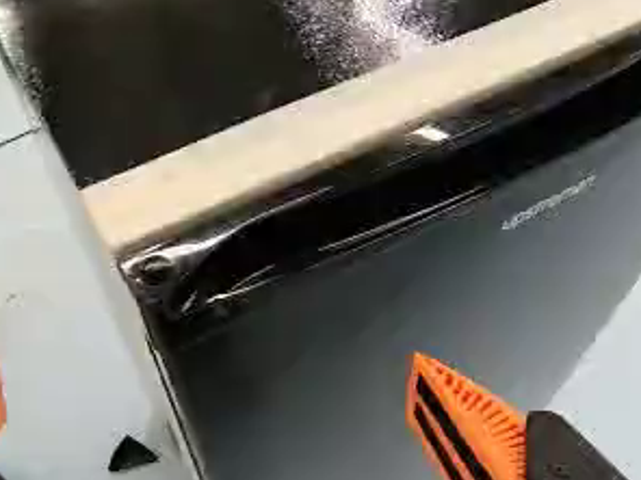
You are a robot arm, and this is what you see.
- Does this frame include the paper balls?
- Nope.
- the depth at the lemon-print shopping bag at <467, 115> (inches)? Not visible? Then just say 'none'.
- none
